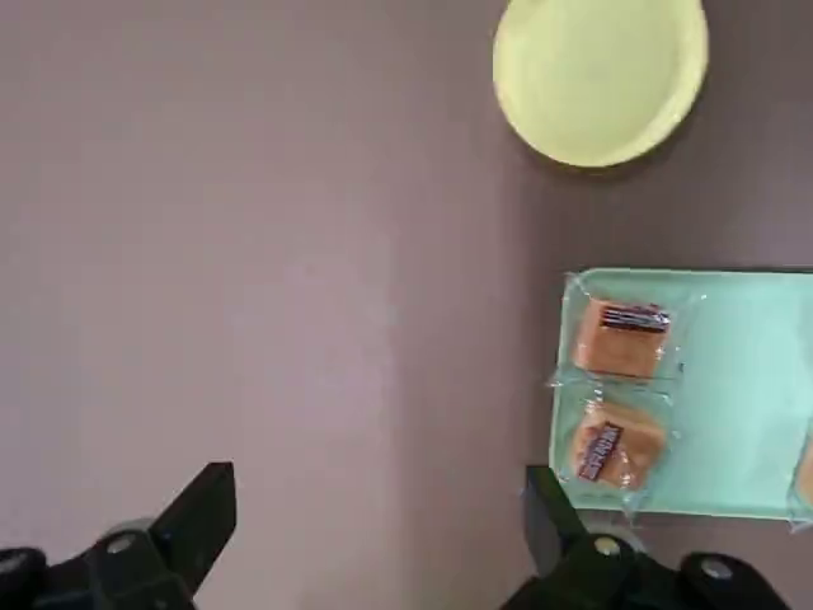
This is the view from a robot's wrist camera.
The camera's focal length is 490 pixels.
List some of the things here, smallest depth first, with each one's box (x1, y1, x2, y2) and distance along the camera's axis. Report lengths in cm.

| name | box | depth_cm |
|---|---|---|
| yellow plate | [493, 0, 708, 168] | 45.6 |
| wrapped brown snack cake | [573, 297, 671, 377] | 45.9 |
| wrapped brown snack cake | [569, 402, 667, 491] | 47.9 |
| light green tray | [550, 268, 813, 518] | 50.9 |

